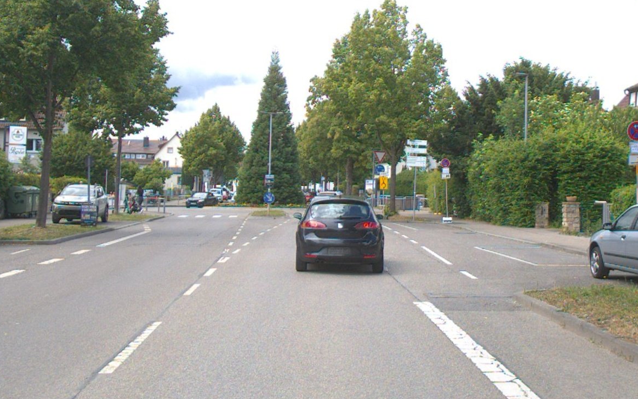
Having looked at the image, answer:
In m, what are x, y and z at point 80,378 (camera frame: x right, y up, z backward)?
(-1.96, -1.41, -7.32)

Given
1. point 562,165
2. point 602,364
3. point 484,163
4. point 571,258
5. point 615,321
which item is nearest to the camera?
point 602,364

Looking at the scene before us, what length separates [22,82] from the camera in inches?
1131

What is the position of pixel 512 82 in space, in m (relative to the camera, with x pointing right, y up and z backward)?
(8.91, 5.14, -40.62)

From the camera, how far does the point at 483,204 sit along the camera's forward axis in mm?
40968

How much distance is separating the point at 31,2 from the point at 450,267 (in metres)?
18.2

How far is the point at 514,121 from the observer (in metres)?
39.2

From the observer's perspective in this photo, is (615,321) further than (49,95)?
No

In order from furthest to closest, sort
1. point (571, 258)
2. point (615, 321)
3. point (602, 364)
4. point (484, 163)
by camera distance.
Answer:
point (484, 163) > point (571, 258) > point (615, 321) > point (602, 364)

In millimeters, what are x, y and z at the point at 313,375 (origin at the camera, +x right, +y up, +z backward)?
(-50, -1409, -7471)

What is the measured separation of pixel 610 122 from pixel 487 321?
29802 mm

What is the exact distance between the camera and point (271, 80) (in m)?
73.3

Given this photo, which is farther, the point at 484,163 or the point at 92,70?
the point at 484,163

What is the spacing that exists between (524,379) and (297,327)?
341cm

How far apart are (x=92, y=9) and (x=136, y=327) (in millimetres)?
20475

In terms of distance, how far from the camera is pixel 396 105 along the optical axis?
48.0 m

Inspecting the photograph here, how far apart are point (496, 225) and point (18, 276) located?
83.0 feet

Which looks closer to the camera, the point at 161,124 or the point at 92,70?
the point at 92,70

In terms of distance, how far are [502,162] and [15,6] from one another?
20.3 metres

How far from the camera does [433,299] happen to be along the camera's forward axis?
13061mm

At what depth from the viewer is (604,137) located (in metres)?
36.1

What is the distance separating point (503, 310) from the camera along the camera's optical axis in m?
11.7

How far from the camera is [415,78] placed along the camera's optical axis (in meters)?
47.8
